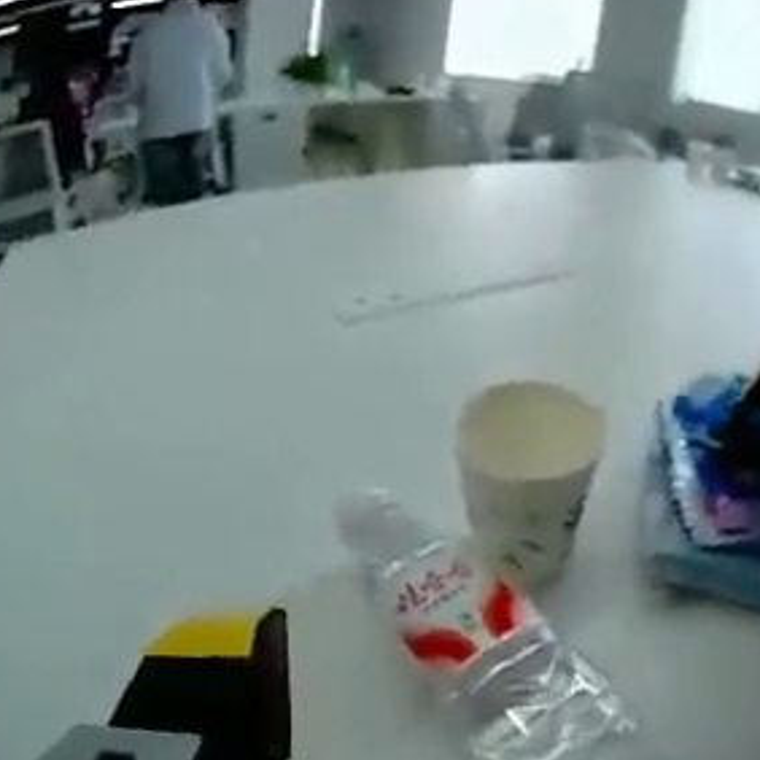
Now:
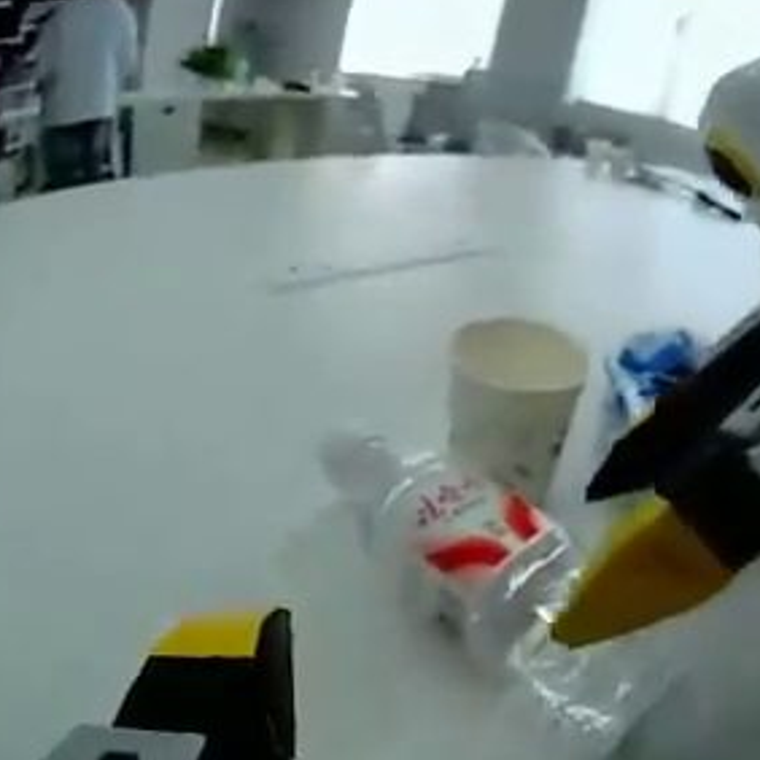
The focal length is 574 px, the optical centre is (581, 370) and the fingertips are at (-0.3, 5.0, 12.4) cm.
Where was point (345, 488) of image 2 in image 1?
[358, 549]
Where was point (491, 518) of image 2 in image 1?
[468, 611]
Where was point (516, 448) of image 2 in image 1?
[523, 527]
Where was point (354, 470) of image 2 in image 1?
[368, 533]
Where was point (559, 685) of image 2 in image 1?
out of view
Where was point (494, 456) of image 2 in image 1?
[503, 533]
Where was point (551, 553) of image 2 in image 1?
[518, 654]
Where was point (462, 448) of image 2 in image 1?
[475, 523]
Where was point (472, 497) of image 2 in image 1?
[455, 586]
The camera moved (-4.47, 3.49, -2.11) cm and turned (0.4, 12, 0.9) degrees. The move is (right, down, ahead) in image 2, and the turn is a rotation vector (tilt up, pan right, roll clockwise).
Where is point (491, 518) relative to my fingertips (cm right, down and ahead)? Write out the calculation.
In image 1: (468, 611)
Lens distortion: large, but it mostly cancels out here
Without the rotation = (468, 611) rotated by (-0.4, -12, -0.9) degrees = (339, 635)
Parallax in x = 339 - 491 = -152 px
Pixels from centre = 339 - 581 = -242 px
Depth = (focal length * move right - pixels from centre * move ahead) / parallax = (574 * (-4.47) - (-242) * (-2.11)) / (-152) = (-2565.78 - 510.62) / (-152) = -3076.4 / (-152) = 20.2 cm
Right of the camera ~ -3.3 cm
Down from the camera ~ 5.4 cm
Offset = (right, down, depth) - fingertips = (-3.3, 5.4, 20.2) - (-0.3, 5.0, 12.4) = (-3.0, 0.4, 7.8) cm
Is that point where the fingertips would close? no
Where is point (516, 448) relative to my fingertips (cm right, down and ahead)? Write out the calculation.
In image 1: (523, 527)
Lens distortion: small
Without the rotation = (523, 527) rotated by (-0.4, -12, -0.9) degrees = (399, 540)
Parallax in x = 399 - 516 = -117 px
Pixels from centre = 399 - 581 = -182 px
Depth = (focal length * move right - pixels from centre * move ahead) / parallax = (574 * (-4.47) - (-182) * (-2.11)) / (-117) = (-2565.78 - 384.02) / (-117) = -2949.8 / (-117) = 25.2 cm
Right of the camera = (x - centre x) * depth / focal length = (516 - 581) * 25.2 / 574 = -2.9 cm
Down from the camera = (y - centre y) * depth / focal length = (448 - 370) * 25.2 / 574 = 3.4 cm
Offset = (right, down, depth) - fingertips = (-2.9, 3.4, 25.2) - (-0.3, 5.0, 12.4) = (-2.6, -1.6, 12.8) cm
Is that point where the fingertips would close? no
